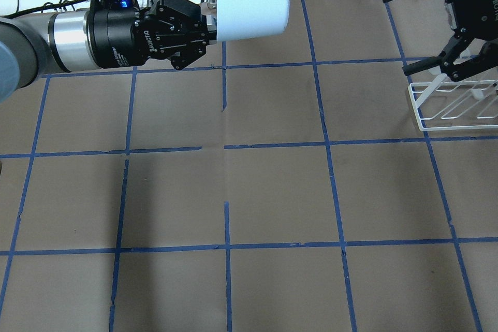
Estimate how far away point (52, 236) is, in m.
0.813
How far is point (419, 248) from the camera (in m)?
0.765
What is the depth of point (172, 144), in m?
0.898
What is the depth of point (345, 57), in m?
0.976
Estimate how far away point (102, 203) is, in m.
0.840
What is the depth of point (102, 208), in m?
0.836
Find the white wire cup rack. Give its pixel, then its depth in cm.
(451, 105), 86.8 cm
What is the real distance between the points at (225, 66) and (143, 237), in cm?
50.0
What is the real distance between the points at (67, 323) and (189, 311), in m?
0.252
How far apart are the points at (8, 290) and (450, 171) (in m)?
1.015
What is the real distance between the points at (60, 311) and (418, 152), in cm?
87.0
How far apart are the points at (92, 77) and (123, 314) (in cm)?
61.0
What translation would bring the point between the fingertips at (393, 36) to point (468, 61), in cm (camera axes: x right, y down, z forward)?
8.6, 3.2, -0.8
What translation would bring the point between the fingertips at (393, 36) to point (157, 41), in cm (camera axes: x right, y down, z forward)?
-29.2, -0.1, 2.2
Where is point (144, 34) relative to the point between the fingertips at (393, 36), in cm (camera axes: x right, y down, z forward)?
-30.9, -0.9, 2.2
